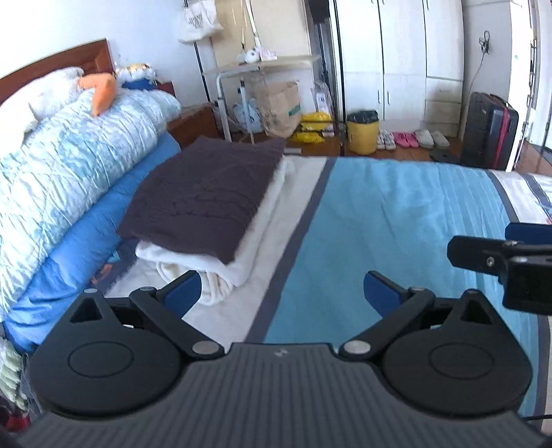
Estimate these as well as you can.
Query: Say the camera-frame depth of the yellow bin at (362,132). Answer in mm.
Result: Somewhere near 1518 millimeters.
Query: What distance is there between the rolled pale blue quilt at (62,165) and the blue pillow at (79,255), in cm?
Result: Straight line: 18.9 centimeters.
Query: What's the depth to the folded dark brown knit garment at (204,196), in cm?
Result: That's 42.4 centimeters.
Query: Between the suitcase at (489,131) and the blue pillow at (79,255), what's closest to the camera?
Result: That would be the blue pillow.
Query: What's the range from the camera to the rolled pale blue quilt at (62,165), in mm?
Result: The rolled pale blue quilt at (62,165) sits about 363 millimeters away.
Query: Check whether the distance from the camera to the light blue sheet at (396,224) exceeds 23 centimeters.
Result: yes
